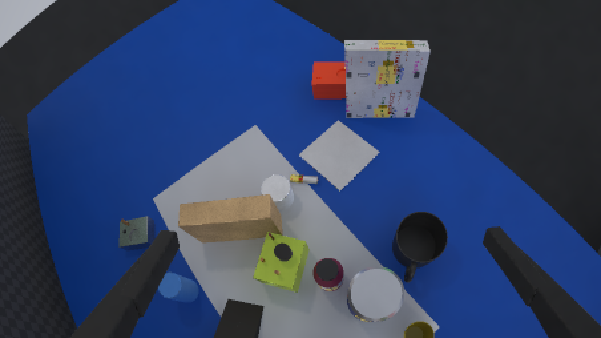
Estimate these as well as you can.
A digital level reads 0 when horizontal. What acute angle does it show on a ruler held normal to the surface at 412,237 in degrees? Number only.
90
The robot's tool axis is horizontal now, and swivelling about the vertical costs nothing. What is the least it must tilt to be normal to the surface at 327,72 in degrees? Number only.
90
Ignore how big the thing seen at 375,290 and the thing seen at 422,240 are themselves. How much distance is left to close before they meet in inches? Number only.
0.8
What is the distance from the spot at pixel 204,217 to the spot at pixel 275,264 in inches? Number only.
5.1
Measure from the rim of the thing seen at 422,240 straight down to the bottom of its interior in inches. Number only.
2.4
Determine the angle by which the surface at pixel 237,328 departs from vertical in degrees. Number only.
65
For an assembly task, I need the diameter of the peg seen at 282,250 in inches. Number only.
1.0
